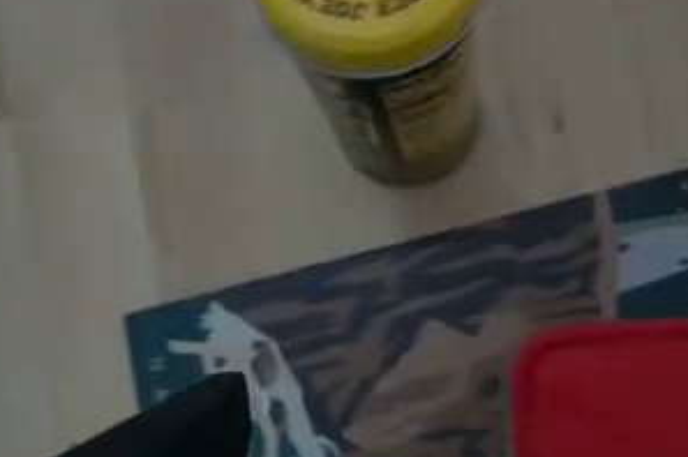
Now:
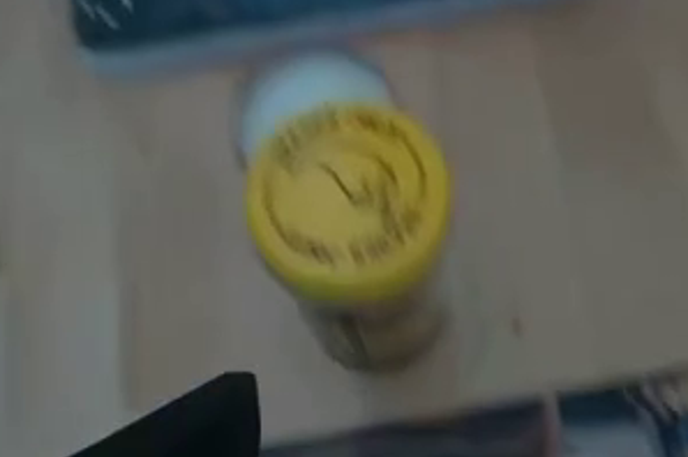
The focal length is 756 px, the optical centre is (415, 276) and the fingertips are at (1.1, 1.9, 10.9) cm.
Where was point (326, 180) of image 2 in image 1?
out of view
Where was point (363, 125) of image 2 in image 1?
out of view
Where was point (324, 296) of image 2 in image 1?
[344, 58]
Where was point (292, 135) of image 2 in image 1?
out of view
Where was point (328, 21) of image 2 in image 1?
out of view
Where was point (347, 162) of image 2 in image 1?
out of view
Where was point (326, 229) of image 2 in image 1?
out of view
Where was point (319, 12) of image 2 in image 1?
out of view
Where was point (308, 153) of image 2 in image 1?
out of view
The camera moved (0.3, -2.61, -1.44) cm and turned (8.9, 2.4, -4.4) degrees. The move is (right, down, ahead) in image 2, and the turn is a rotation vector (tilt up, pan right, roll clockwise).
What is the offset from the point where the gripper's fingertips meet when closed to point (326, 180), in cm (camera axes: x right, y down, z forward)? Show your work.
Match in image 1: out of view, so can't triangulate
Estimated depth ≈ 17.5 cm
Right of the camera = (x - centre x) * depth / focal length = (326 - 415) * 17.5 / 756 = -2.1 cm
Down from the camera = (y - centre y) * depth / focal length = (180 - 276) * 17.5 / 756 = -2.2 cm
Offset = (right, down, depth) - fingertips = (-2.1, -2.2, 17.5) - (1.1, 1.9, 10.9) = (-3.2, -4.1, 6.6) cm
If I closed now, would that point be between the fingertips? no
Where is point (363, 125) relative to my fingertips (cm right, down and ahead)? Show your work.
Match in image 1: out of view, so can't triangulate
Estimated depth ≈ 18.0 cm
Right of the camera = (x - centre x) * depth / focal length = (363 - 415) * 18.0 / 756 = -1.2 cm
Down from the camera = (y - centre y) * depth / focal length = (125 - 276) * 18.0 / 756 = -3.6 cm
Offset = (right, down, depth) - fingertips = (-1.2, -3.6, 18.0) - (1.1, 1.9, 10.9) = (-2.3, -5.5, 7.1) cm
If I closed now, would that point be between the fingertips? no
